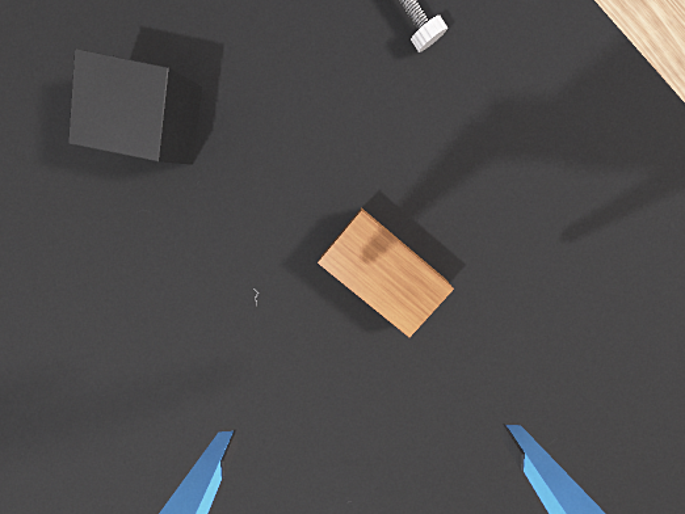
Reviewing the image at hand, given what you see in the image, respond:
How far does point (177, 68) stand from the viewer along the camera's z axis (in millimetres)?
256

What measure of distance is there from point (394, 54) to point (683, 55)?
1032 millimetres

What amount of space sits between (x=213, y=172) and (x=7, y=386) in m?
0.203

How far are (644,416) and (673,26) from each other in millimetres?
1012

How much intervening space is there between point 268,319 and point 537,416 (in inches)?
7.54

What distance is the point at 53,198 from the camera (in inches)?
10.74

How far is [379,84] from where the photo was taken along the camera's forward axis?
25.2 cm

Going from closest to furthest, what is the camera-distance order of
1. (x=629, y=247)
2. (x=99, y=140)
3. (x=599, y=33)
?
(x=99, y=140) → (x=599, y=33) → (x=629, y=247)

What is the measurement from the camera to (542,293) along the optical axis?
269 mm

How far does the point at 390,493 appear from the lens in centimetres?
29.9

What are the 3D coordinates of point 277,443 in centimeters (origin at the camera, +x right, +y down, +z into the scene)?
(-4.4, 12.8, 29.6)

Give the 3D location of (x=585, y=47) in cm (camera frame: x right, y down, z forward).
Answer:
(14.0, -12.0, 24.3)

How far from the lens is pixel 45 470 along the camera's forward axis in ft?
1.009

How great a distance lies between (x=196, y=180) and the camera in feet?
0.875

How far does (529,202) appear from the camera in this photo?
260mm

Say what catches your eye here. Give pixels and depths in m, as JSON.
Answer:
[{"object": "bolt", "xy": [408, 3], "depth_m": 0.232}, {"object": "cube", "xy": [133, 108], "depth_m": 0.217}, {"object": "block", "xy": [385, 273], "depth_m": 0.246}]

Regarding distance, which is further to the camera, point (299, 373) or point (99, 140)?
point (299, 373)

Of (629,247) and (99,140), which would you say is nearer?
(99,140)
